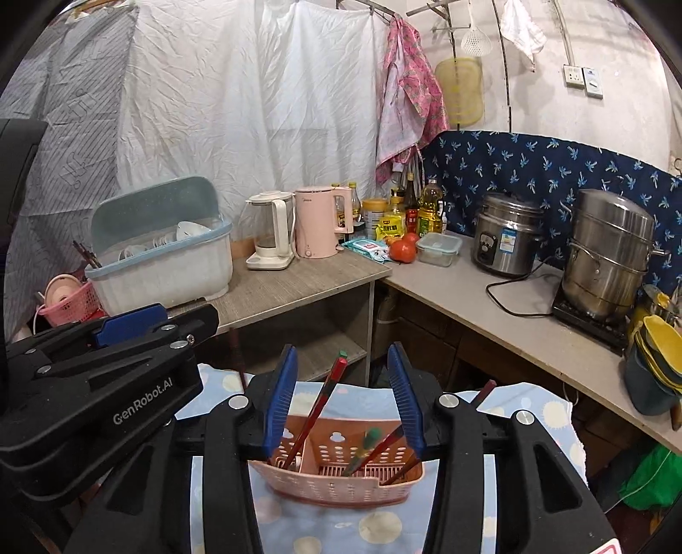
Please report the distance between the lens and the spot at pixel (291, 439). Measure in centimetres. 27.5 cm
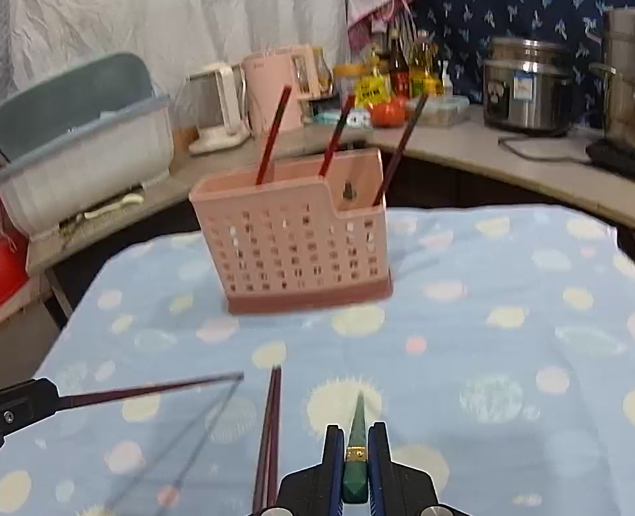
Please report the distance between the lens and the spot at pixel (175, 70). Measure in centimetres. 100.9 cm
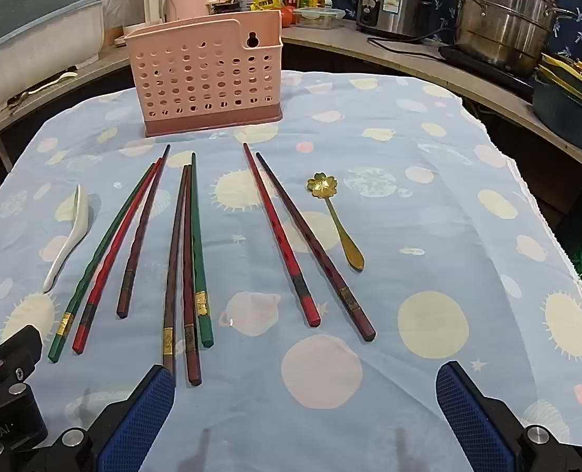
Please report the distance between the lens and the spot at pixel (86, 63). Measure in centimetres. 63.4 cm
